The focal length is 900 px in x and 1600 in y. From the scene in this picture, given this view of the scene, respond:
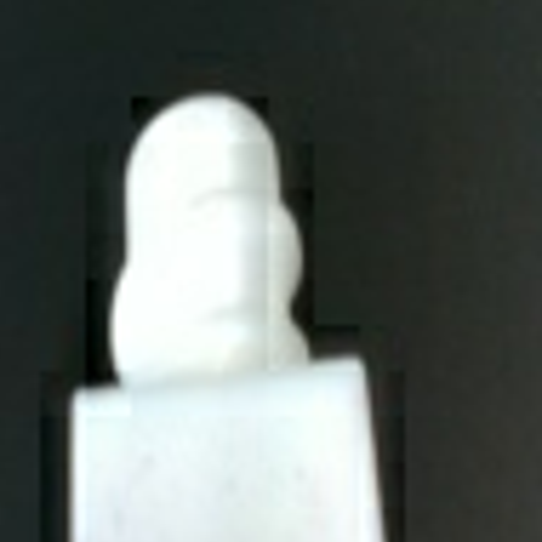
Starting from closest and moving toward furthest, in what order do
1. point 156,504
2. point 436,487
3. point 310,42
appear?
point 156,504 < point 436,487 < point 310,42

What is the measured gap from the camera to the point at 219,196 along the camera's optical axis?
0.103 meters

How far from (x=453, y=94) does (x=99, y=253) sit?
5.6cm

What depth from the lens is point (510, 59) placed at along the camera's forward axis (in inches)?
5.81

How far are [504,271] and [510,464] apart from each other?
0.017 meters

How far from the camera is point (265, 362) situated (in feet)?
0.320

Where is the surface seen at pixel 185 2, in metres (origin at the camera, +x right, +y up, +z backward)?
(-0.014, 0.025, -0.148)

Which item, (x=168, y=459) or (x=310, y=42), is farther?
(x=310, y=42)

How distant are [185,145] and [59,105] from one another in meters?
0.041

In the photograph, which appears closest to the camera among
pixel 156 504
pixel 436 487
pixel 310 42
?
pixel 156 504

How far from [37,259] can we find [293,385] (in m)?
0.055

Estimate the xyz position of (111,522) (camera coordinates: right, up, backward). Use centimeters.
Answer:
(-1.5, -1.4, -8.6)

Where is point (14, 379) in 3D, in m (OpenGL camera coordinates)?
(-0.036, -0.009, -0.124)

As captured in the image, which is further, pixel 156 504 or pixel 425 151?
pixel 425 151

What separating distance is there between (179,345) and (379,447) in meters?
0.038

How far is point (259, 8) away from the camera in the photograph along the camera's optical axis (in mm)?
148

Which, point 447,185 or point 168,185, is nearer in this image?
point 168,185

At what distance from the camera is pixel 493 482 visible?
12.5 cm

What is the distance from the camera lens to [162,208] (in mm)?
105

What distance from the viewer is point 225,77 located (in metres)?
0.144

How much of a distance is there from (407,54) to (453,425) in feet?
0.121

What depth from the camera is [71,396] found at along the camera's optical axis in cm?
12.4

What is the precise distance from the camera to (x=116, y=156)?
13.7 cm
